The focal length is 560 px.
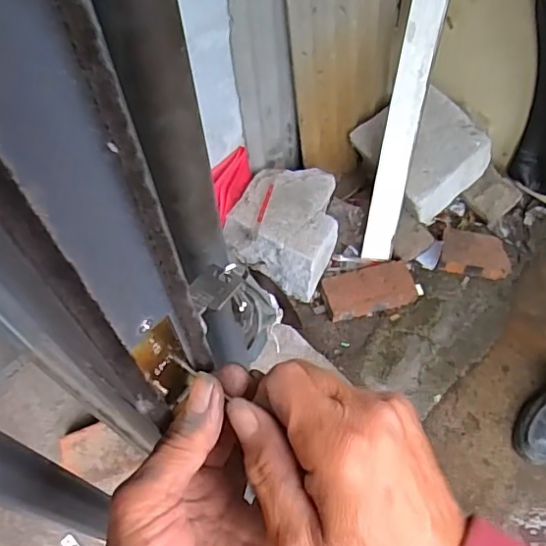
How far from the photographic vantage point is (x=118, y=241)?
0.579ft

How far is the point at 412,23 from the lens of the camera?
107.0cm

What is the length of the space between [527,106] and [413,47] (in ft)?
1.030

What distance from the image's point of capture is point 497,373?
124.1 cm

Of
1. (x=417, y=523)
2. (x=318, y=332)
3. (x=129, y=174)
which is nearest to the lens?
(x=129, y=174)

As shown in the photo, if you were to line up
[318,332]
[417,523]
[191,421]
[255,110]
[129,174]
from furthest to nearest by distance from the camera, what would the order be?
[318,332] > [255,110] > [191,421] > [417,523] > [129,174]

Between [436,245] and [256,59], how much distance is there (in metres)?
0.601

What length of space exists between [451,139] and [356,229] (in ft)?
0.949

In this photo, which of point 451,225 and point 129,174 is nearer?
point 129,174

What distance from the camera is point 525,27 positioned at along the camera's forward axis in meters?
1.139

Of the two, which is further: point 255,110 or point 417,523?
point 255,110

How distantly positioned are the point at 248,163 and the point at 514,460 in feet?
2.759

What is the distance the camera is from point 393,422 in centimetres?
23.4

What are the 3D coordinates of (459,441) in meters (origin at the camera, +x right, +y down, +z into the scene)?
(0.397, 0.359, 1.193)

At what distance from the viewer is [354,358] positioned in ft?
4.148

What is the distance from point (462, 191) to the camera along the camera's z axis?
4.386 feet

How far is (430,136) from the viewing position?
4.052 ft

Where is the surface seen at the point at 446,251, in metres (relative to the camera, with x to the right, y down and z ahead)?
(0.410, -0.050, 1.323)

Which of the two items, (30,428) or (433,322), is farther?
(433,322)

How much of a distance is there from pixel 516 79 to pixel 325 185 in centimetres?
46.6

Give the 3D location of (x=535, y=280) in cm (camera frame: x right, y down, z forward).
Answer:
(64.1, 1.8, 136.5)

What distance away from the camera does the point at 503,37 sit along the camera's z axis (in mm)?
1184

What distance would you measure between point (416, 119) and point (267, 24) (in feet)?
1.198
